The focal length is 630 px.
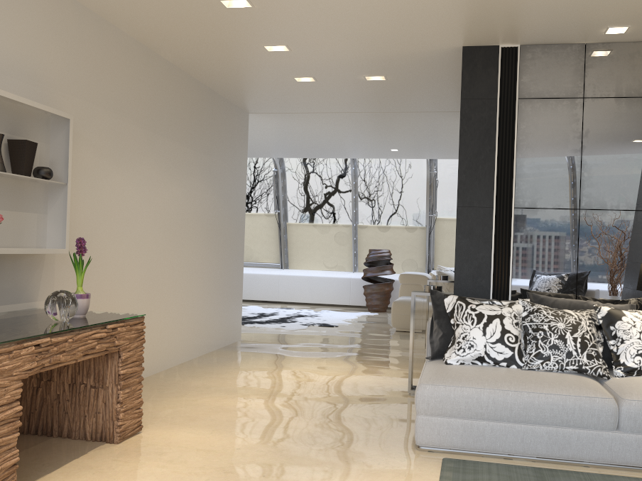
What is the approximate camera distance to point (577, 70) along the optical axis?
16.2ft

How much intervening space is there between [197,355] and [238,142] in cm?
264

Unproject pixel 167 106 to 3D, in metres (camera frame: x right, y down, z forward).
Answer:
(-1.42, -1.25, 5.92)

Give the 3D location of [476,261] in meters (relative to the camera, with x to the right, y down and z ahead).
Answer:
(1.26, 0.17, 5.07)

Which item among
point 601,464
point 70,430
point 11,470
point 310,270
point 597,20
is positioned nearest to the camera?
point 11,470

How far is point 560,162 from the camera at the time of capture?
16.2 ft

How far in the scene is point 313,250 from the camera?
13.6 m

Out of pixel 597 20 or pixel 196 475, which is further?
pixel 597 20

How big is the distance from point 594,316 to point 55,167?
12.2ft

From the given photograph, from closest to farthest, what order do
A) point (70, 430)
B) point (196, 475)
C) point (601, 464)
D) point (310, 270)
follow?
1. point (196, 475)
2. point (601, 464)
3. point (70, 430)
4. point (310, 270)

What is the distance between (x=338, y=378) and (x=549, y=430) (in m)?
2.55

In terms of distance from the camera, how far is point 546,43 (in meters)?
4.98

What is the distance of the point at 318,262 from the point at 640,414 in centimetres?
1031

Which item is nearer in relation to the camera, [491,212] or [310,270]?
[491,212]

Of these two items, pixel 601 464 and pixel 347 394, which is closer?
pixel 601 464

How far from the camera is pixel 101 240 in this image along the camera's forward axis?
4904 millimetres

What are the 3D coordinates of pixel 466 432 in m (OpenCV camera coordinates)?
(0.86, 1.14, 3.71)

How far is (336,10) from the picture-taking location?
4493mm

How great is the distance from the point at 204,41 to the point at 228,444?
3.28 meters

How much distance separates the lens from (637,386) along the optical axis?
373 cm

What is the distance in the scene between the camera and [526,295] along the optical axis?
4980 mm

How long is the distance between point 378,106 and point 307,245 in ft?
21.2

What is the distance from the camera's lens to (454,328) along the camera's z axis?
4.40 metres
